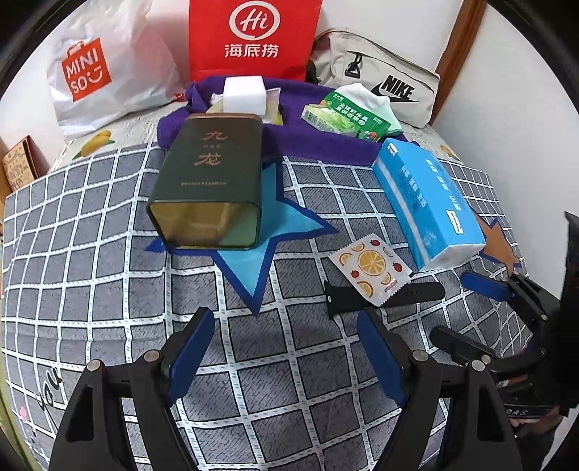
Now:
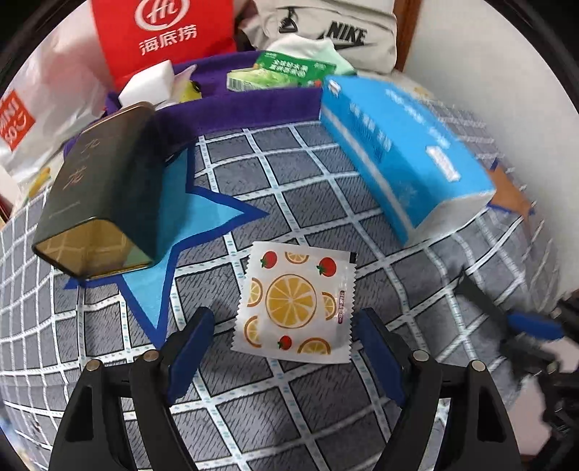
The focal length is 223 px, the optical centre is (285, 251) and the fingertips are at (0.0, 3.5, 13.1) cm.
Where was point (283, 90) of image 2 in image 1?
[353, 138]
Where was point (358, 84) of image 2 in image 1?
[409, 150]
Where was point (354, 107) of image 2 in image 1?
[405, 170]
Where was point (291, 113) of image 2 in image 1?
[354, 157]
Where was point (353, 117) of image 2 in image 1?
[402, 177]
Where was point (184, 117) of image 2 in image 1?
[279, 137]
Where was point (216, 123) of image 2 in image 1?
[300, 150]
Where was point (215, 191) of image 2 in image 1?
[302, 206]
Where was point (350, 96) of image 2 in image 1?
[403, 160]
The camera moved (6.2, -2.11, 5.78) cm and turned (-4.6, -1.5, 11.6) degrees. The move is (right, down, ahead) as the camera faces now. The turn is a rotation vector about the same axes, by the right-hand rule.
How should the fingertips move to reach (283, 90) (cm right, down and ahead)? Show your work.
Match in image 1: (353, 138)
Lens distortion: too large to triangulate
Estimated depth: about 16.5 cm
Right of the camera: about -0.2 cm
Down from the camera: about -14.8 cm
Offset = (right, down, depth) - fingertips = (-0.2, -14.8, 16.5) - (0.0, 3.5, 13.1) = (-0.2, -18.3, 3.4) cm
If I closed now, would that point be between the fingertips? no
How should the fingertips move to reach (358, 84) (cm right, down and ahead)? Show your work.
Match in image 1: (409, 150)
Lens distortion: too large to triangulate
Estimated depth: about 14.4 cm
Right of the camera: about 6.3 cm
Down from the camera: about -14.4 cm
Offset = (right, down, depth) - fingertips = (6.3, -14.4, 14.4) - (0.0, 3.5, 13.1) = (6.3, -17.9, 1.3) cm
If I closed now, would that point be between the fingertips? no
